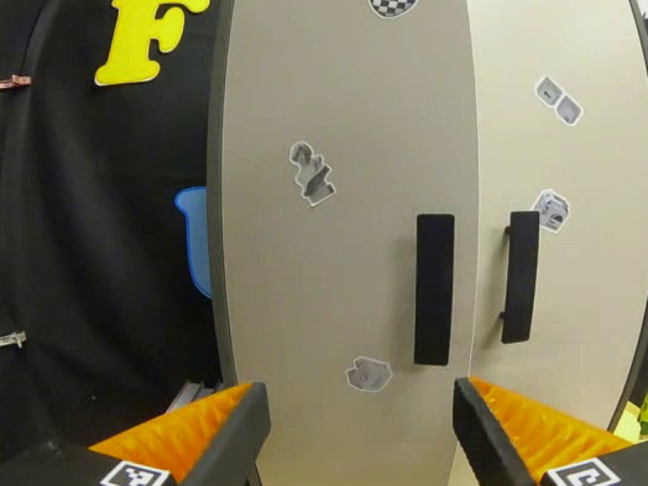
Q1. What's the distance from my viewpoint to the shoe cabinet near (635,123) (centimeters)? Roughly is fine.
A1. roughly 32 cm

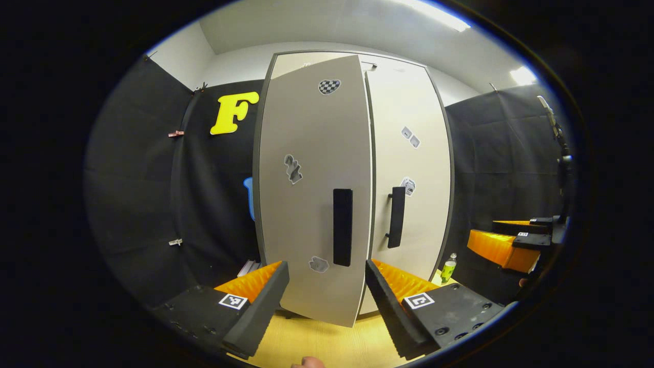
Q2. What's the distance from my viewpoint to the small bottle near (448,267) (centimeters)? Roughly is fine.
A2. roughly 53 cm

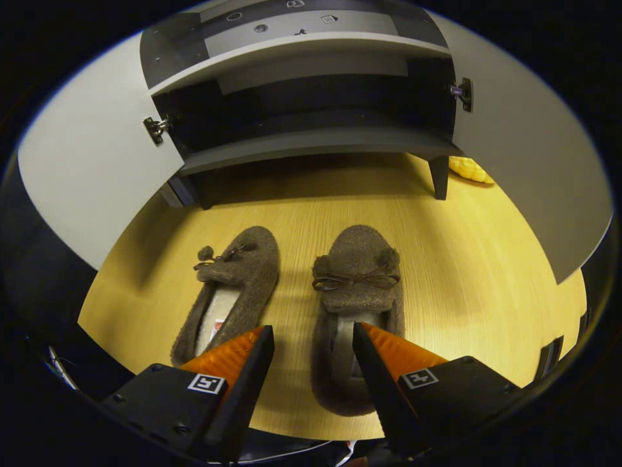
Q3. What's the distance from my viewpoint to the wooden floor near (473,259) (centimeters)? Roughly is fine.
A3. roughly 23 cm

